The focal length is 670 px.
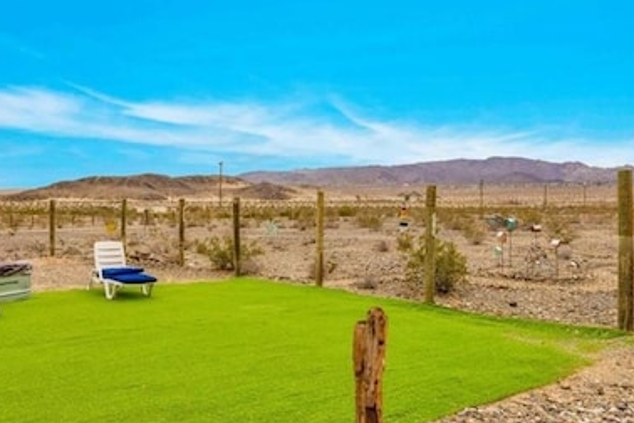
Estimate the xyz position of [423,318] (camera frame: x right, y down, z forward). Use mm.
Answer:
(1414, 1436, 9109)

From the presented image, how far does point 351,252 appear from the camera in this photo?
67.1 ft

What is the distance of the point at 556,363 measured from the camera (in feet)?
22.8

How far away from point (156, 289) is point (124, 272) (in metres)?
0.97

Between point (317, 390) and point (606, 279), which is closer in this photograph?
point (317, 390)

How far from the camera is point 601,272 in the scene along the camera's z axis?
51.3ft

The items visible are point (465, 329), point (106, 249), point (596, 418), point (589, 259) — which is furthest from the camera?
point (589, 259)

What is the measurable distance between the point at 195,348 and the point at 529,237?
68.8ft

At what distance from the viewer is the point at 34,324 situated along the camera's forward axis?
8.29 meters

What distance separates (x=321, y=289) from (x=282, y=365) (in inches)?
210

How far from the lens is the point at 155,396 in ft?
17.6

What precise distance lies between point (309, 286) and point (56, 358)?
6.27 metres

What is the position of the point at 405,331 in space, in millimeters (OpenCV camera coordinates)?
(1035, 1434, 8066)

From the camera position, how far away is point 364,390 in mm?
3498

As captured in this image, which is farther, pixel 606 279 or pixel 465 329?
pixel 606 279

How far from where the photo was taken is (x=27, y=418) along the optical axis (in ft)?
15.8

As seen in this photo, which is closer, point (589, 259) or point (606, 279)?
point (606, 279)

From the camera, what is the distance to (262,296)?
35.6ft

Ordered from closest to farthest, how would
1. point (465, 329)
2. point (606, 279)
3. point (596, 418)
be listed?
point (596, 418)
point (465, 329)
point (606, 279)

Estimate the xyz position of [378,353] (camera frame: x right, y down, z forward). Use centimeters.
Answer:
(31, 74, 349)

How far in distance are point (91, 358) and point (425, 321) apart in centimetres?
430

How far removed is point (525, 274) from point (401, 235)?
606 cm

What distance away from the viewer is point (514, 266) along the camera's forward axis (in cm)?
1693
